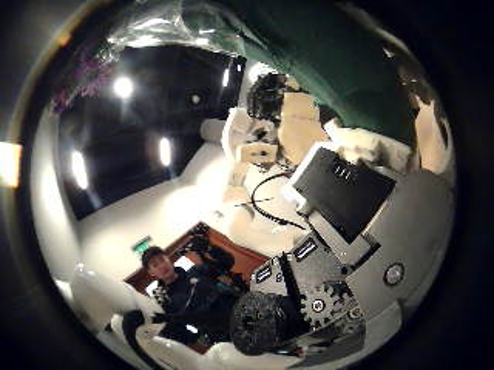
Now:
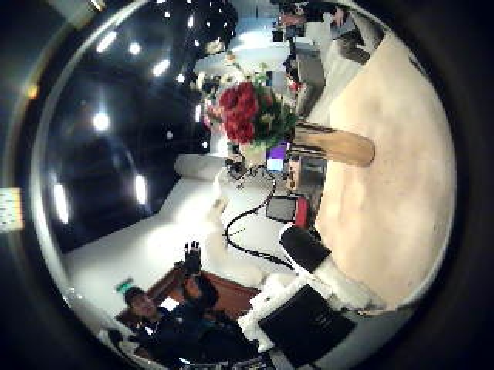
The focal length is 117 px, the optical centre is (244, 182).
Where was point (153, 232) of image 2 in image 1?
[174, 194]
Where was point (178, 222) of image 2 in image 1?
[200, 186]
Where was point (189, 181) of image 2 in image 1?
[213, 145]
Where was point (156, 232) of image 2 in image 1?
[178, 194]
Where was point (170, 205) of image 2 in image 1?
[194, 168]
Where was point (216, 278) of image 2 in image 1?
[234, 244]
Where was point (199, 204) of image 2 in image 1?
[223, 169]
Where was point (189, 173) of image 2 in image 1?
[214, 138]
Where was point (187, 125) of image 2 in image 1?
[214, 90]
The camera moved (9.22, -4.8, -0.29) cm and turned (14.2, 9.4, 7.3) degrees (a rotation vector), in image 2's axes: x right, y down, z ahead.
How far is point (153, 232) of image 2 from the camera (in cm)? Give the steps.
In image 1: (174, 194)
Lens distortion: too large to triangulate
Estimated depth ≈ 162.5 cm
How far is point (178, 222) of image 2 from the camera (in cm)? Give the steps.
In image 1: (200, 186)
Lens distortion: too large to triangulate
Estimated depth ≈ 187.6 cm
